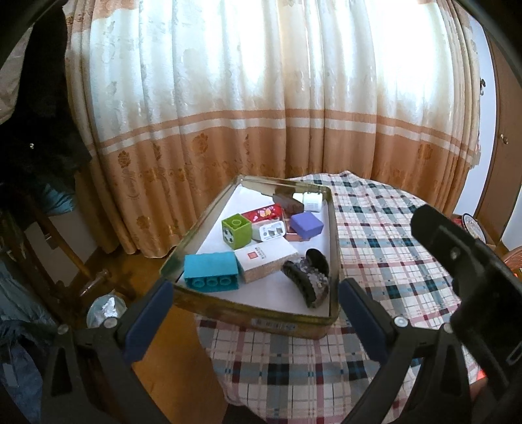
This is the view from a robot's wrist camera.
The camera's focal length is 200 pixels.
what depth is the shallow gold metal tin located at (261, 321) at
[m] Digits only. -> 0.179
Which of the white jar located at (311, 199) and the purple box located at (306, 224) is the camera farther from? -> white jar
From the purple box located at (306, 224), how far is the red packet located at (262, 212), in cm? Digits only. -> 7.6
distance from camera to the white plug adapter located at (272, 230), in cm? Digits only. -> 27.6
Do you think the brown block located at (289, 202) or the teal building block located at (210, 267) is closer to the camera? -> teal building block
